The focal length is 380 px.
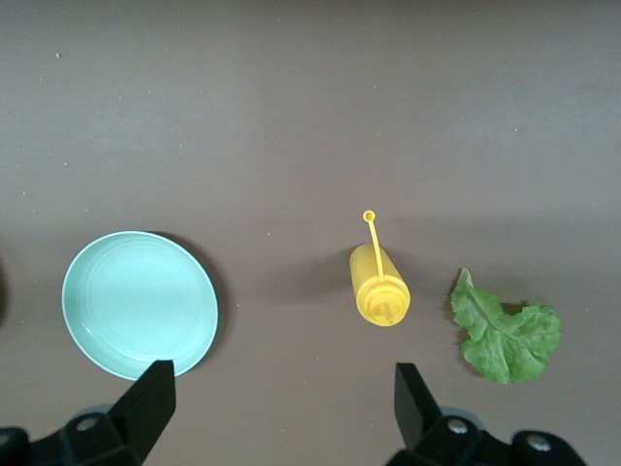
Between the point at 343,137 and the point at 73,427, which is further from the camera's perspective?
the point at 343,137

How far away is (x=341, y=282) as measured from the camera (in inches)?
18.68

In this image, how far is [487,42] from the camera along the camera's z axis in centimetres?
41.7

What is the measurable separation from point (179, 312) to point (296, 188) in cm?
22.0

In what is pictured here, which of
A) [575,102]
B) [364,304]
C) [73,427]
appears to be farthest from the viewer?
[575,102]

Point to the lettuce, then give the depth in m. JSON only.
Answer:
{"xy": [505, 335], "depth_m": 0.469}

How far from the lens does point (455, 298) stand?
1.537ft

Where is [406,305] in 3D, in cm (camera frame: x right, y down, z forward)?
(8.0, 6.1, 32.4)

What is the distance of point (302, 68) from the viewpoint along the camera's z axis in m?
0.431

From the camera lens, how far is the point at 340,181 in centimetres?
45.2

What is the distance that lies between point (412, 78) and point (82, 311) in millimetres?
501

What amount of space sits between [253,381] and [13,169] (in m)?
0.410

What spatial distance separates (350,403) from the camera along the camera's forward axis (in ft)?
1.656

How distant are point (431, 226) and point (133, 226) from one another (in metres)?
0.372

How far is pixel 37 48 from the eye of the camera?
440 millimetres

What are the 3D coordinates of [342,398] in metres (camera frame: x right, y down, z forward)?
(0.039, 0.221, 0.504)

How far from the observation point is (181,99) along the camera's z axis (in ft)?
1.454

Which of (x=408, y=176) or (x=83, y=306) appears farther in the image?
(x=83, y=306)
